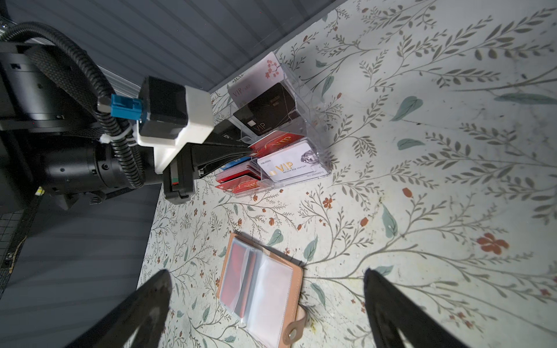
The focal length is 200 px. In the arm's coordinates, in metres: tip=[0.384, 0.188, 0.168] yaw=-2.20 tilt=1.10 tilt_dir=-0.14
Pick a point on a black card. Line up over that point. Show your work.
Black card: pixel (271, 109)
Where the gripper would land: (368, 272)
Gap right in the image ≈ -0.059 m
Gap up in the image ≈ 0.182 m
Image right, in the arm's axes = (cos(yaw), sin(yaw)) = (cos(-2.20), sin(-2.20)) = (-0.589, -0.808)
Image up, in the arm's axes = (-sin(yaw), cos(yaw)) = (0.808, -0.589)
Move = gap right · image right + gap up · image up = -0.059 · (-0.589, -0.808) + 0.182 · (0.808, -0.589) = (0.182, -0.060) m
Target = tip + move = (0.384, 0.188) + (0.182, -0.060) = (0.566, 0.128) m
Distance to move = √(0.182² + (-0.060)²) = 0.192 m
Lined up to begin with (within 0.02 m)? 0.192 ≥ 0.02, so no
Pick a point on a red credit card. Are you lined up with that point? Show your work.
Red credit card: pixel (279, 138)
Where the gripper would land: (368, 272)
Gap right in the image ≈ -0.063 m
Gap up in the image ≈ 0.152 m
Image right, in the arm's axes = (cos(yaw), sin(yaw)) = (cos(-2.20), sin(-2.20)) = (-0.589, -0.808)
Image up, in the arm's axes = (-sin(yaw), cos(yaw)) = (0.808, -0.589)
Move = gap right · image right + gap up · image up = -0.063 · (-0.589, -0.808) + 0.152 · (0.808, -0.589) = (0.160, -0.039) m
Target = tip + move = (0.384, 0.188) + (0.160, -0.039) = (0.544, 0.149) m
Distance to move = √(0.160² + (-0.039)²) = 0.165 m
Lined up (within 0.02 m)? 0.165 ≥ 0.02, so no
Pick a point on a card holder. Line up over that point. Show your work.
Card holder: pixel (260, 286)
Where the gripper would land: (368, 272)
Gap right in the image ≈ -0.146 m
Gap up in the image ≈ -0.017 m
Image right, in the arm's axes = (cos(yaw), sin(yaw)) = (cos(-2.20), sin(-2.20)) = (-0.589, -0.808)
Image up, in the arm's axes = (-sin(yaw), cos(yaw)) = (0.808, -0.589)
Move = gap right · image right + gap up · image up = -0.146 · (-0.589, -0.808) + (-0.017) · (0.808, -0.589) = (0.072, 0.128) m
Target = tip + move = (0.384, 0.188) + (0.072, 0.128) = (0.456, 0.316) m
Distance to move = √(0.072² + 0.128²) = 0.147 m
Lined up to begin with (within 0.02 m)? 0.147 ≥ 0.02, so no
